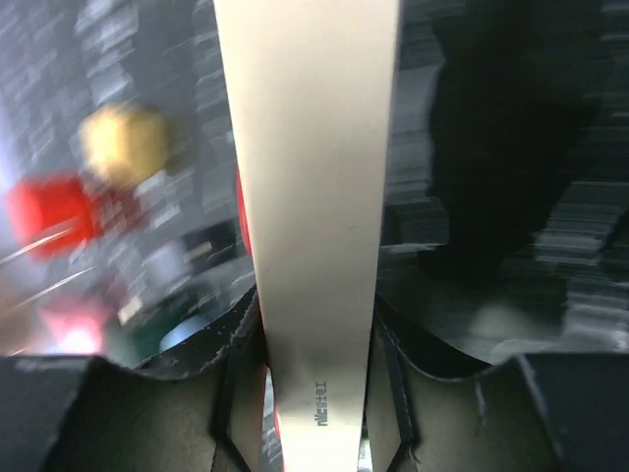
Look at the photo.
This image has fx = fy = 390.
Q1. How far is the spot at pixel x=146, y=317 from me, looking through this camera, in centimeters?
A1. 33.3 centimeters

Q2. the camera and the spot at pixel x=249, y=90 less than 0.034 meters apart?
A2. no

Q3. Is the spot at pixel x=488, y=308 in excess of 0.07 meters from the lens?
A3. yes

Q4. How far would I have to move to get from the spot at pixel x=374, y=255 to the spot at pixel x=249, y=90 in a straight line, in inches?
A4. 1.7 inches

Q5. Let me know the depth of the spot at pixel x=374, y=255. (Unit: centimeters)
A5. 8.9 centimeters

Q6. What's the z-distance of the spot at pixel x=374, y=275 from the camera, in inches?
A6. 3.6 inches

